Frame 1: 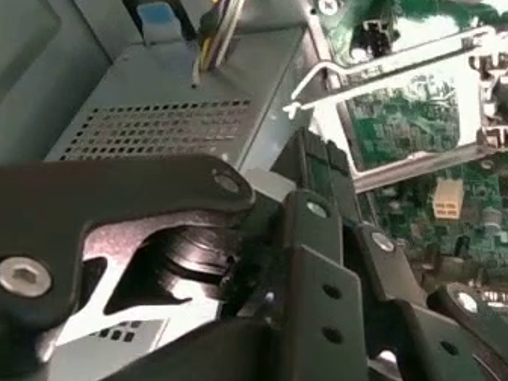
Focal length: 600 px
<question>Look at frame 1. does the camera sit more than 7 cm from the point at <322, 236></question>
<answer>yes</answer>
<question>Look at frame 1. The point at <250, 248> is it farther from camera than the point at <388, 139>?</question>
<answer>no</answer>
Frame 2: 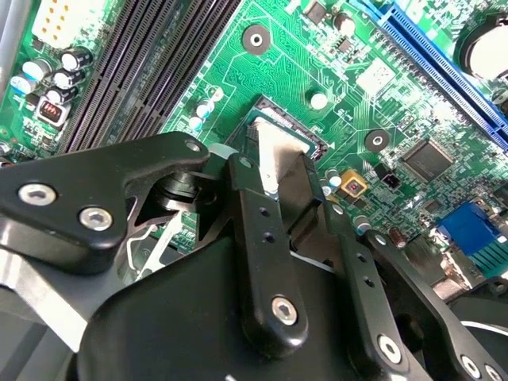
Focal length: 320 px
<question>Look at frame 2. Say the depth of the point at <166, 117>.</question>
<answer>14.2 cm</answer>
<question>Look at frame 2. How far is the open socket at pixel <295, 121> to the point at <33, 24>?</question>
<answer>11.1 cm</answer>
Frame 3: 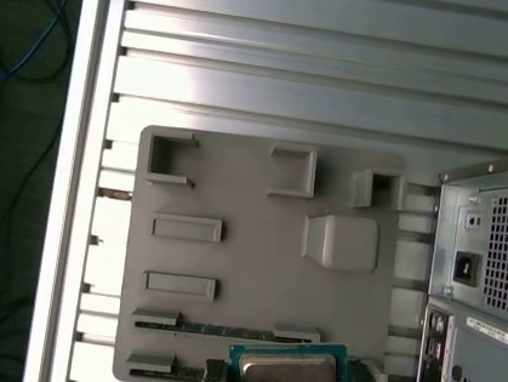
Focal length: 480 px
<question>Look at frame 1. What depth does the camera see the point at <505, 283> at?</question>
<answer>27.8 cm</answer>
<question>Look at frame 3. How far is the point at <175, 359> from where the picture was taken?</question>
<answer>38.0 cm</answer>
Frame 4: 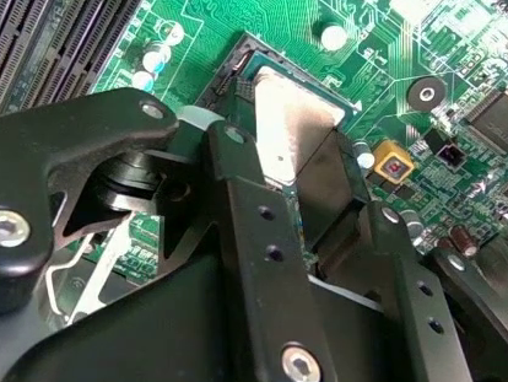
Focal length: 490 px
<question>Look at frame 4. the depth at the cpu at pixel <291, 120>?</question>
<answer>15.1 cm</answer>
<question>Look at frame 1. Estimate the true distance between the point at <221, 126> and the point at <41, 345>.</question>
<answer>12.8 cm</answer>
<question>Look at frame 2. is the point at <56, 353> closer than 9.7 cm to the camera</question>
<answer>no</answer>
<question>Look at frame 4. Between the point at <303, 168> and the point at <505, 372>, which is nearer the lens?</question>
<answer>the point at <505, 372></answer>
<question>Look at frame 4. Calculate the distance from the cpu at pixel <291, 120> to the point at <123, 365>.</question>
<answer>10.4 cm</answer>
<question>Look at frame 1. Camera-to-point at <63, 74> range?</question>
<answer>24.9 cm</answer>
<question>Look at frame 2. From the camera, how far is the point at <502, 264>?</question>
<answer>15.6 cm</answer>
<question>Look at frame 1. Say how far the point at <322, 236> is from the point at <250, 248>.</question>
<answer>1.4 cm</answer>
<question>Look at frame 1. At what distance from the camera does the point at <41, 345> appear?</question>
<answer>7.4 cm</answer>
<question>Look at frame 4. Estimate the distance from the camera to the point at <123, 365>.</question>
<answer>6.1 cm</answer>
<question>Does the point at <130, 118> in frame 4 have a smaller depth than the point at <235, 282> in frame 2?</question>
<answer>no</answer>
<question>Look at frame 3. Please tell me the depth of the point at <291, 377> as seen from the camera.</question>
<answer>14.9 cm</answer>
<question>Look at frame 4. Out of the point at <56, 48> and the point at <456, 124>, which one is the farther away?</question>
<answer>the point at <456, 124></answer>
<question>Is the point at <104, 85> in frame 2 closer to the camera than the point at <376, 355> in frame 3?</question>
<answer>yes</answer>
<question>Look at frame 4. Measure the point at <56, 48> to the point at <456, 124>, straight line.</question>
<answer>12.7 cm</answer>
